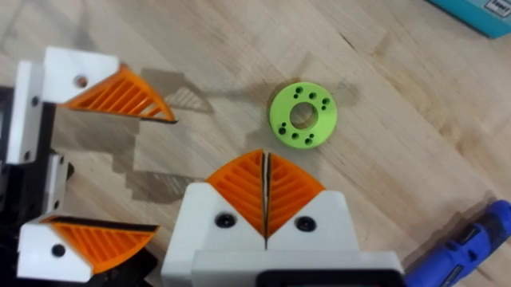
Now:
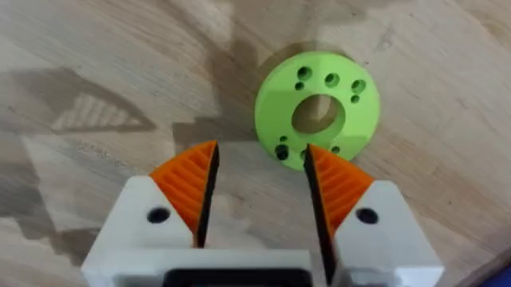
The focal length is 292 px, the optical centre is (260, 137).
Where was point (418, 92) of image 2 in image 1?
[360, 114]
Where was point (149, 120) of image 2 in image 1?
[212, 108]
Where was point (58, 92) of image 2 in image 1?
[170, 82]
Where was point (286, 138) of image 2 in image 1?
[285, 124]
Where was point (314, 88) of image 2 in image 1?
[303, 98]
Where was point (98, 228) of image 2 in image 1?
[161, 170]
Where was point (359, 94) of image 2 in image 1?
[326, 105]
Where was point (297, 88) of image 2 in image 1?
[294, 97]
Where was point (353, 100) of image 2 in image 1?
[322, 108]
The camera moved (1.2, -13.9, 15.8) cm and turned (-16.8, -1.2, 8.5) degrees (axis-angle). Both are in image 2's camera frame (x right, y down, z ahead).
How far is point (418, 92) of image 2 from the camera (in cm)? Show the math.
Same point in image 1: (360, 114)
Lens distortion: small
With the camera's turn undone = (360, 114) rotated by (16.8, 1.2, -8.5) degrees = (363, 6)
Parallax in y = 6 - 92 = -86 px
Pixels from centre = 6 - 137 = -131 px
Depth = (focal length * move down - pixels from centre * move ahead) / parallax = (292 * (-13.9) - (-131) * 15.8) / (-86) = (-4058.8 - (-2069.8)) / (-86) = -1989 / (-86) = 23.1 cm
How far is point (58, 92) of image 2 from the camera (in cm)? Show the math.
Same point in image 1: (170, 82)
Lens distortion: small
With the camera's turn undone = (170, 82) rotated by (16.8, 1.2, -8.5) degrees = (154, 2)
Parallax in x = 154 - 58 = 96 px
Pixels from centre = 154 - 260 = -106 px
Depth = (focal length * move right - pixels from centre * move ahead) / parallax = (292 * 1.2 - (-106) * 15.8) / 96 = (350.4 - (-1674.8)) / 96 = 2025.2 / 96 = 21.1 cm
